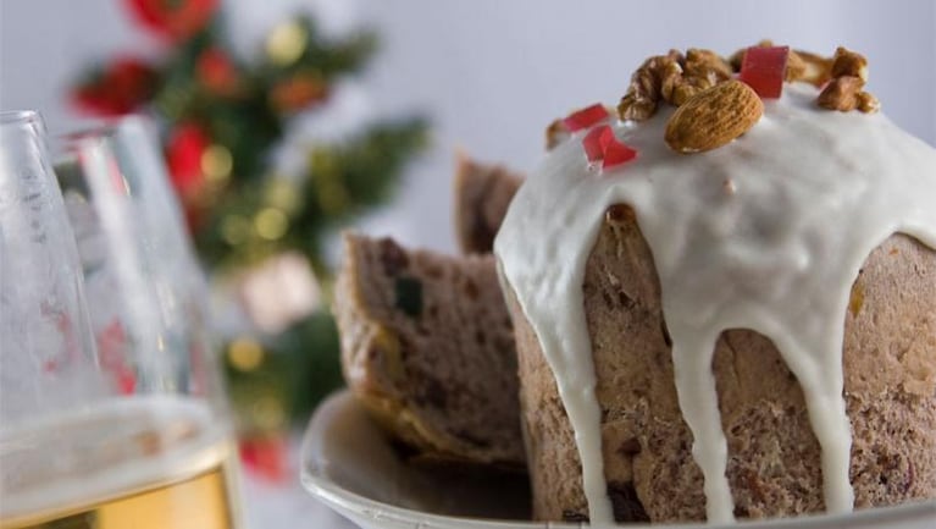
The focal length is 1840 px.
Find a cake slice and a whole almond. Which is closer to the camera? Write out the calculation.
Cake slice: pixel (430, 351), depth ~ 53.1 cm
Whole almond: pixel (714, 117), depth ~ 42.0 cm
Compare the depths: 42.0 < 53.1
Closer: whole almond
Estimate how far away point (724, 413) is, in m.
0.420
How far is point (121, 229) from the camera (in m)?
0.471
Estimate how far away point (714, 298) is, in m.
0.410
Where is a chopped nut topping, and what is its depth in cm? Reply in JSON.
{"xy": [671, 81], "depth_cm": 44.3}
